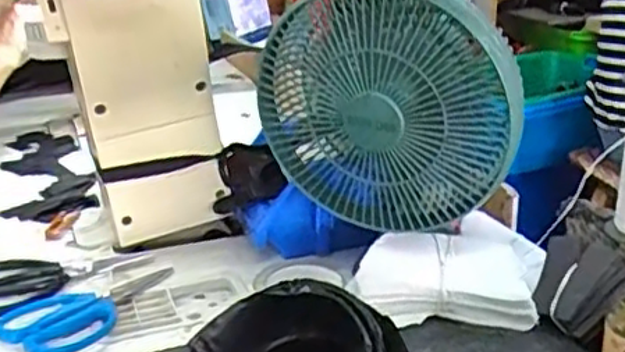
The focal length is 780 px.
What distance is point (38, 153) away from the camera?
3.981ft

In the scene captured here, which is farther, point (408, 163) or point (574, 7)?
point (574, 7)

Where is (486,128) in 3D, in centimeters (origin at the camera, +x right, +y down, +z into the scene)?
(14.7, -4.0, 65.4)

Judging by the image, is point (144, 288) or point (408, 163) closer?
point (408, 163)

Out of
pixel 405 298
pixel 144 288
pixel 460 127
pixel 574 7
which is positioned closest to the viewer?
pixel 460 127

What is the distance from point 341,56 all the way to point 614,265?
0.30m

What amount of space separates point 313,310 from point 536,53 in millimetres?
1902

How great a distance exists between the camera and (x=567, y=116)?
73.65 inches

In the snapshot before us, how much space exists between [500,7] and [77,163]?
168.8 centimetres

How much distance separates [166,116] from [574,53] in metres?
1.74

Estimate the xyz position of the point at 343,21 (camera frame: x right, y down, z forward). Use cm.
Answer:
(2.6, -13.3, 66.7)

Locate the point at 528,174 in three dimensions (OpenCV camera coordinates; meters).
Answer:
(0.543, -0.003, 1.941)

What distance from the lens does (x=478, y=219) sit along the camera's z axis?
2.626 feet

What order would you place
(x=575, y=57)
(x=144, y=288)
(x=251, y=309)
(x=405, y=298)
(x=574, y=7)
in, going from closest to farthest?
1. (x=251, y=309)
2. (x=405, y=298)
3. (x=144, y=288)
4. (x=575, y=57)
5. (x=574, y=7)

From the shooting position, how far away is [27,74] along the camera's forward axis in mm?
1391

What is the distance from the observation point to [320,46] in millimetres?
746

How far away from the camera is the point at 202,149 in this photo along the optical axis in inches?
34.35

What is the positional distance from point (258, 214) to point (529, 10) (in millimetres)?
1894

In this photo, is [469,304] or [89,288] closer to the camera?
[469,304]

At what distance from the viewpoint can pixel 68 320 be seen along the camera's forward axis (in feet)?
2.43

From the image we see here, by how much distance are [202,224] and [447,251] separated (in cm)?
30.6

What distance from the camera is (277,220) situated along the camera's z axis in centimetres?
85.6

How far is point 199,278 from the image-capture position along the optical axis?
0.83 meters
